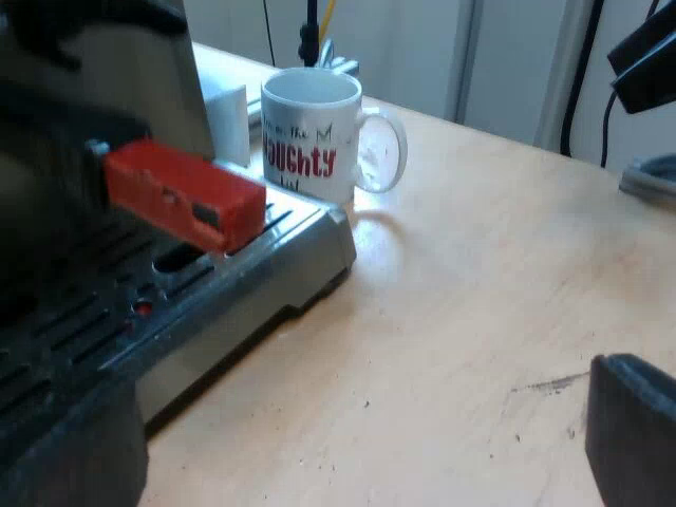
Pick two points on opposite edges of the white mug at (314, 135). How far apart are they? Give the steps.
Actual size ≈ 11.3 cm
Edges: (263, 135), (405, 135)
Size in the image = 405 - 263 = 142 px
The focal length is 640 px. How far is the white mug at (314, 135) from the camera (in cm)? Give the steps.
Distance = focal length × actual size / size in the image = 640 × 11.3 / 142 = 50.9 cm
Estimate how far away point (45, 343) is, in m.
0.319
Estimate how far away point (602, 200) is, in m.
0.581
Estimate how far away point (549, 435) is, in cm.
35.8
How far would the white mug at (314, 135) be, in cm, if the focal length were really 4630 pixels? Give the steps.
Distance = focal length × actual size / size in the image = 4630 × 11.3 / 142 = 368.4 cm
